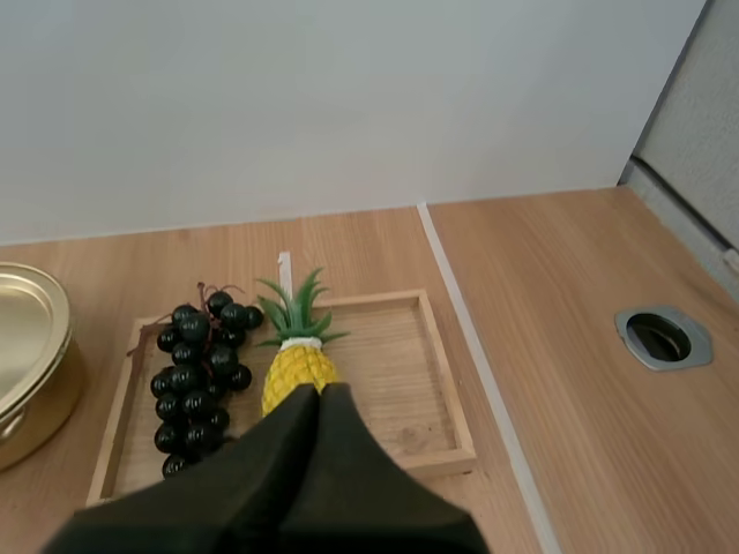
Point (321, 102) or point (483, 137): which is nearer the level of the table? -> It's point (483, 137).
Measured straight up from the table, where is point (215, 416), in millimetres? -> It's 40 millimeters up.
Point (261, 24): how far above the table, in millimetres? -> It's 209 millimeters up.
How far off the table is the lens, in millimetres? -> The camera is at 337 millimeters.
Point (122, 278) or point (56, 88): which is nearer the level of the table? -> It's point (122, 278).
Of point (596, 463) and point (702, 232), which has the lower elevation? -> Point (596, 463) is lower.
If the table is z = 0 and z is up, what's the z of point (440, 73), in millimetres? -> It's 157 millimeters up.
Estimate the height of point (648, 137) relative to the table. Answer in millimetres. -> Its height is 66 millimeters.
